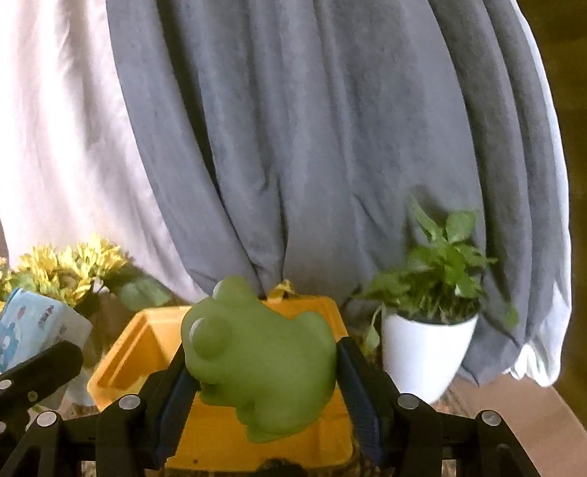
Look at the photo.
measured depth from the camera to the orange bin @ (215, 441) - 275 mm.
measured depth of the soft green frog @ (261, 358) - 92 mm.
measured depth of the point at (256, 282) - 501 mm.
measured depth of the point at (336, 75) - 429 mm.
